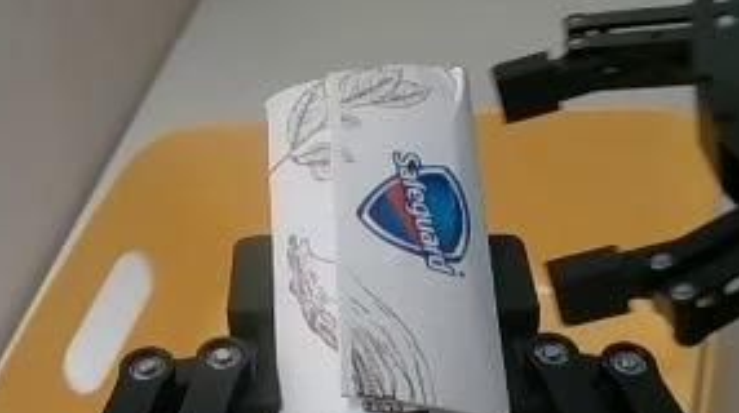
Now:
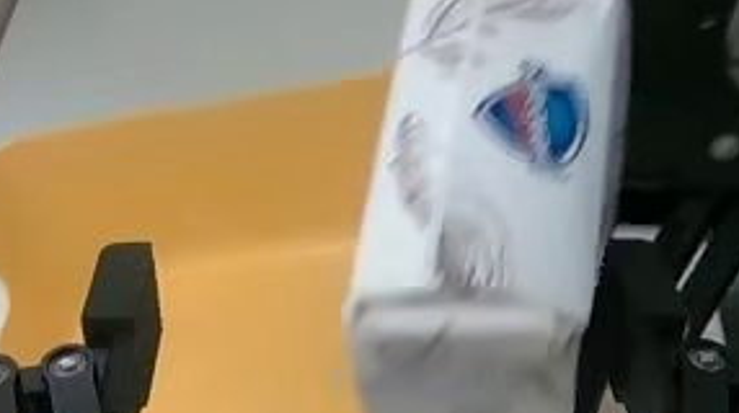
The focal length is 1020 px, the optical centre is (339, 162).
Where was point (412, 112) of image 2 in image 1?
moved
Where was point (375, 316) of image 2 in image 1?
moved
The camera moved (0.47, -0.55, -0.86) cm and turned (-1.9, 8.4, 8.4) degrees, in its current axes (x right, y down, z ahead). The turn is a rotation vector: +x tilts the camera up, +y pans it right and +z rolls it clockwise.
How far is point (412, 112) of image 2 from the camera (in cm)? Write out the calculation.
Same point in image 1: it moved, so can't triangulate
Estimated depth ≈ 14.8 cm
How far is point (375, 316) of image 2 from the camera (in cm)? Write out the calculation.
Same point in image 1: it moved, so can't triangulate
Estimated depth ≈ 13.3 cm
